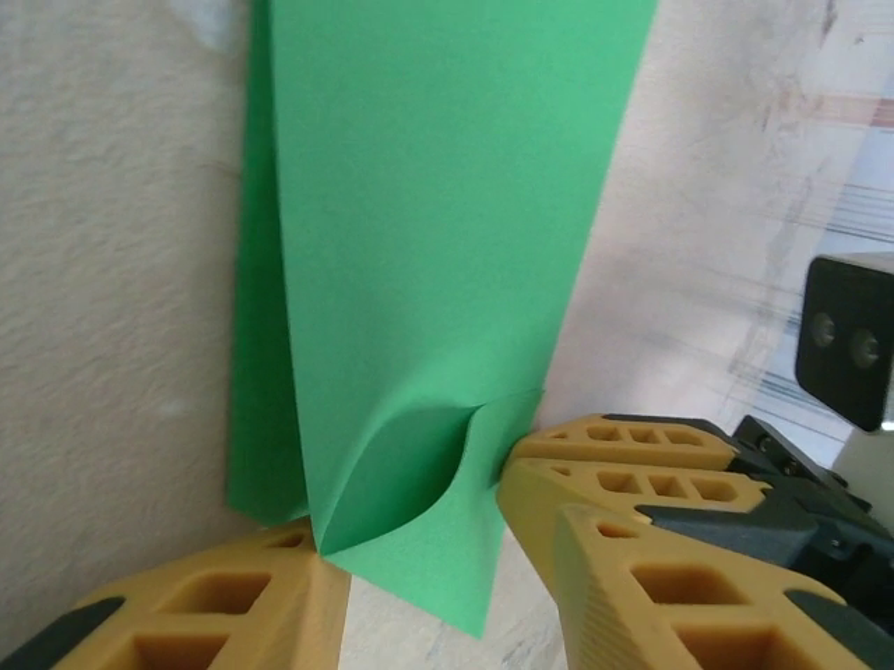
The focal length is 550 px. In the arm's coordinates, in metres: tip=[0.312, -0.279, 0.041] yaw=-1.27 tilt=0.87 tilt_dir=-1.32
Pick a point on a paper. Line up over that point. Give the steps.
Paper: pixel (444, 131)
Where the gripper would land: (356, 470)
Offset right in the image ≈ 0.026 m
Offset up in the image ≈ 0.060 m
Image right, in the arm's axes = (cos(yaw), sin(yaw)) = (cos(-1.27), sin(-1.27)) = (0.296, -0.955)
Image up, in the arm's axes = (-sin(yaw), cos(yaw)) = (0.955, 0.296)
Move = offset right * image right + offset up * image up = 0.026 * (0.296, -0.955) + 0.060 * (0.955, 0.296) = (0.065, -0.007) m
New position = tip + move = (0.312, -0.279) + (0.065, -0.007) = (0.377, -0.286) m
Distance to move = sqrt(0.065^2 + (-0.007)^2) = 0.065 m
Lined up to begin with (within 0.02 m)? 0.065 >= 0.02, so no
